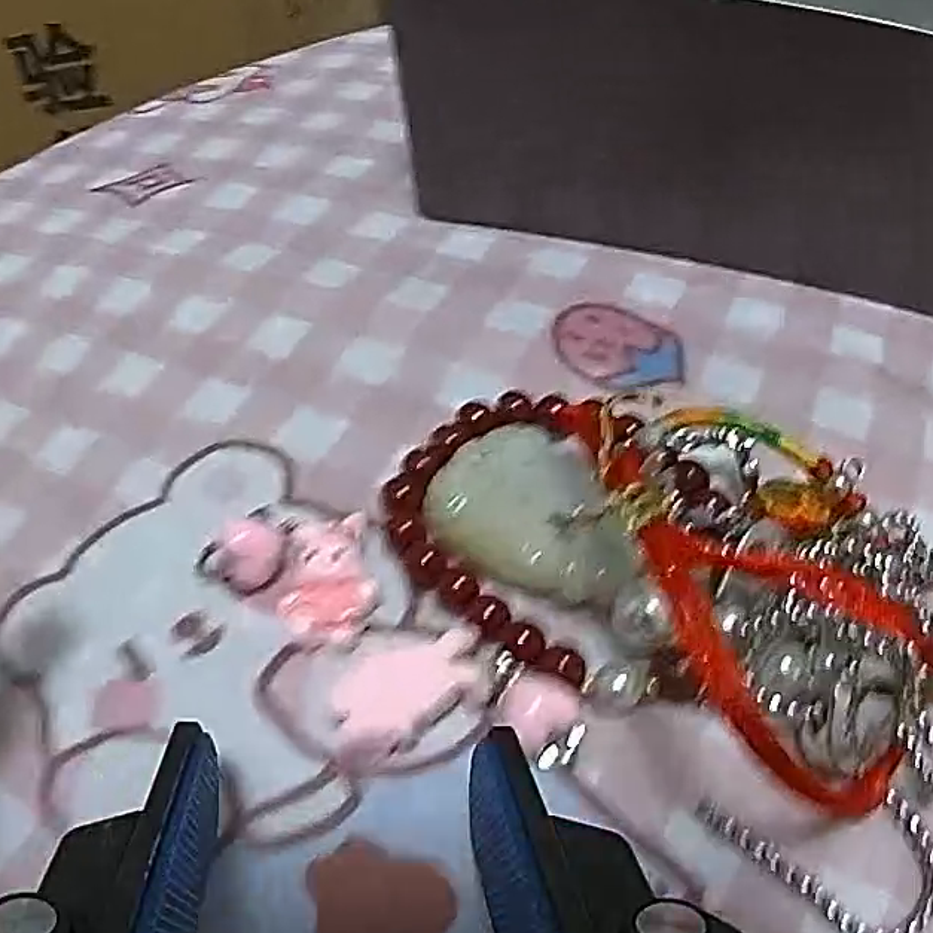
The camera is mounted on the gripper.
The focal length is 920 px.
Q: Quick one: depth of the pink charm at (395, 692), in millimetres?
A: Somewhere near 141 millimetres.
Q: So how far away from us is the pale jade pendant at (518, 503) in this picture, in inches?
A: It's about 6.1 inches away.
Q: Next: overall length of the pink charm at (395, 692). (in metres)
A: Probably 0.024 metres.
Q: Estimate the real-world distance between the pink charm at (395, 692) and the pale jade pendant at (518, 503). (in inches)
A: Around 1.5 inches.
